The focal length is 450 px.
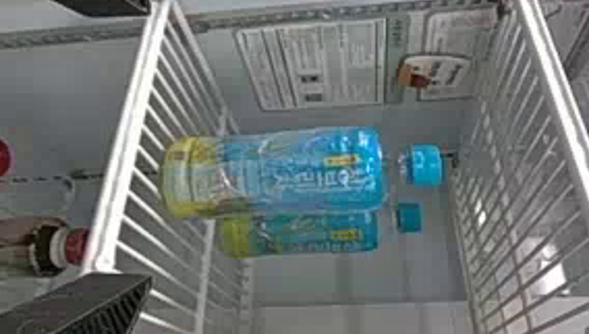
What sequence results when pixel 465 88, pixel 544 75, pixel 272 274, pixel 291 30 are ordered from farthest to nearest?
1. pixel 272 274
2. pixel 465 88
3. pixel 291 30
4. pixel 544 75

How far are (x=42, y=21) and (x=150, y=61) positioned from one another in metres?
0.161

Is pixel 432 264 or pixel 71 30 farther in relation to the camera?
pixel 432 264

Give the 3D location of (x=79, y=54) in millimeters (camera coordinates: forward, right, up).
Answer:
(447, -212, 111)

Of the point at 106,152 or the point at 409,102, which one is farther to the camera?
the point at 106,152

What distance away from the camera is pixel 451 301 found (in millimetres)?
565

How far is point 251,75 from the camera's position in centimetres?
47.4

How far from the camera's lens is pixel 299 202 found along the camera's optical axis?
0.329m

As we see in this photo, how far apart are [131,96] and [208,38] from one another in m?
0.138

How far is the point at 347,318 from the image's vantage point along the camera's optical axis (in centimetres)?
55.8

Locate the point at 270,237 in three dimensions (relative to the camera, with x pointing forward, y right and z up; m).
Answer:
(0.457, -0.023, -0.070)

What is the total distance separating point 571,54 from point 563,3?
0.262 ft

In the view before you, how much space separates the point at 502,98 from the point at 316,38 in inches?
7.04

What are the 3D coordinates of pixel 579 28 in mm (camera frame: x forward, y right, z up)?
(395, 264, 128)

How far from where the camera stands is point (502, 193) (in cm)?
41.1

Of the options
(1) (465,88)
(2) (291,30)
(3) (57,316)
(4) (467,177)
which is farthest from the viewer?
(4) (467,177)

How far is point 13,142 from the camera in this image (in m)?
0.586

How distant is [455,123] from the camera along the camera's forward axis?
1.781 ft

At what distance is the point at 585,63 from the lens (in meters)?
0.438

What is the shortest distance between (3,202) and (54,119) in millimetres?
123

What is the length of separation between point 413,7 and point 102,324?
0.346m

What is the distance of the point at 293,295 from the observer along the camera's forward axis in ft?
1.971

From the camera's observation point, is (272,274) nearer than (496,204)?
No
